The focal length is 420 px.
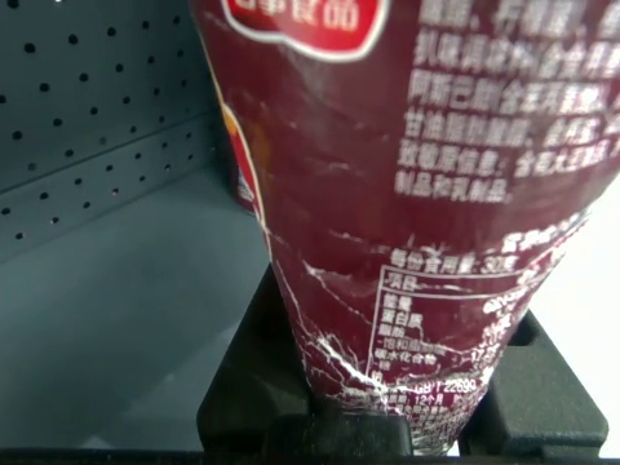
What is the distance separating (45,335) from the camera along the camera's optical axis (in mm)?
284

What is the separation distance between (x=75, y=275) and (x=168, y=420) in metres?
0.133

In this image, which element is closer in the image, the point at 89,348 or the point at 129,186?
the point at 89,348

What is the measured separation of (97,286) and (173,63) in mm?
175

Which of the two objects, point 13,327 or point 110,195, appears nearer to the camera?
point 13,327

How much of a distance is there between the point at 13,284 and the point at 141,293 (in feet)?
0.274

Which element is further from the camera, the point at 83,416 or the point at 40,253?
the point at 40,253

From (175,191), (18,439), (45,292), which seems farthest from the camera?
(175,191)

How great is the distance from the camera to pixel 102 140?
327 millimetres

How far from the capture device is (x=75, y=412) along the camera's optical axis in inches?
9.95

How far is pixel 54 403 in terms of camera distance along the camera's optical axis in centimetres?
25.5

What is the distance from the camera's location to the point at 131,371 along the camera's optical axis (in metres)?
0.274

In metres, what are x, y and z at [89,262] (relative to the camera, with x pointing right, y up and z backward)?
(-0.162, -0.023, -0.329)

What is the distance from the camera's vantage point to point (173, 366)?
11.00 inches

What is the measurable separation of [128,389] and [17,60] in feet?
0.668

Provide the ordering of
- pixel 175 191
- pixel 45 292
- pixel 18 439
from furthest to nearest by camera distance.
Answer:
pixel 175 191 > pixel 45 292 > pixel 18 439

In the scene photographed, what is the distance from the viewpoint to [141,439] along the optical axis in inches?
9.70

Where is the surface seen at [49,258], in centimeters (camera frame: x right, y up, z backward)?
(-19.0, -2.0, -32.7)

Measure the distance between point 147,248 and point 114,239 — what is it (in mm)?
27

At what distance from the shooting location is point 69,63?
28.1 cm

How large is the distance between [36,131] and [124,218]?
95 mm

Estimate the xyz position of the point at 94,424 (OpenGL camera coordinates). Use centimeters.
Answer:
(-12.1, -10.9, -24.9)

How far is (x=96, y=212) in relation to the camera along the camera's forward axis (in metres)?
0.356
